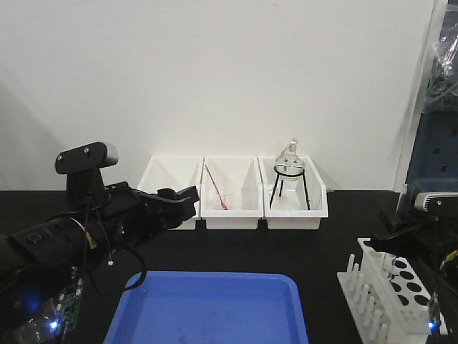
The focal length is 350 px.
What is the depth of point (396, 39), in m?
0.915
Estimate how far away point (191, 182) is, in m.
1.063
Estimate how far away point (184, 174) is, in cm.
105.0
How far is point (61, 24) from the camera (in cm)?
89.5
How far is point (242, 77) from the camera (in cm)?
94.7
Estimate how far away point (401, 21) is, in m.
0.896
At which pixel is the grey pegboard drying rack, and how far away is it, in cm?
(433, 166), 102.6 cm
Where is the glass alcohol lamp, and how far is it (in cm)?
(290, 166), 94.3 cm
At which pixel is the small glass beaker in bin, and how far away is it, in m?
(226, 201), 0.993 m
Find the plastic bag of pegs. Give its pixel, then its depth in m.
(441, 91), 0.876 m
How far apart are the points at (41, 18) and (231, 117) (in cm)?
54.3
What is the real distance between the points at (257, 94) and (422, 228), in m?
0.588
